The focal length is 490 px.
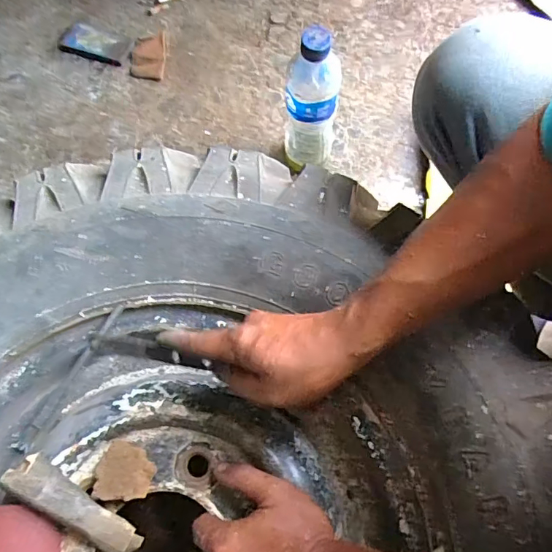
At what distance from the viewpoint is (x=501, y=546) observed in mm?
370

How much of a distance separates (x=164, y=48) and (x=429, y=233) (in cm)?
60.5

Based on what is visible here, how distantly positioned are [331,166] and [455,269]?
1.404 ft

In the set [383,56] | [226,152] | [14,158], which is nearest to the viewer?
[226,152]

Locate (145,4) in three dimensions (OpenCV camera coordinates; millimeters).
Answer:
(-214, -446, 801)

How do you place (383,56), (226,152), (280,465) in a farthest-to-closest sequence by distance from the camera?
(383,56) → (226,152) → (280,465)

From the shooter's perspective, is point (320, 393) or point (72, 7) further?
point (72, 7)

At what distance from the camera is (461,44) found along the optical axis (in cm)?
34.7

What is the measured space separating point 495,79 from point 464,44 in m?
0.03

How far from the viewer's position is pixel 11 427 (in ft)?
1.50

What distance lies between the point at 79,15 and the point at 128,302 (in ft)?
1.88

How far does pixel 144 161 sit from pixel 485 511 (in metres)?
0.43

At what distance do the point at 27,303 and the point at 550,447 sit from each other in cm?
45.8

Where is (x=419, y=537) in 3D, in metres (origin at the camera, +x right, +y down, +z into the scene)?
(0.116, 0.212, 0.395)

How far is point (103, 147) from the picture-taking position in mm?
704

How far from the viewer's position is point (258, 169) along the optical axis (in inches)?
19.23

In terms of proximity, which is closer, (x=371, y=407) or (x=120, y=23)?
(x=371, y=407)

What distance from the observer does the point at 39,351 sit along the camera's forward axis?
44.9 cm

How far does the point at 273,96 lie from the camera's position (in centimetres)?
74.9

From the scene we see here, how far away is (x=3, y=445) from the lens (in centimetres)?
45.5

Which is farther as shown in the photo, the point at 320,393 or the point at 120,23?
the point at 120,23

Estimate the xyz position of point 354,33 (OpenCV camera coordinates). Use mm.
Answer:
(124, -382, 772)

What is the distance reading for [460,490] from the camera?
388 millimetres
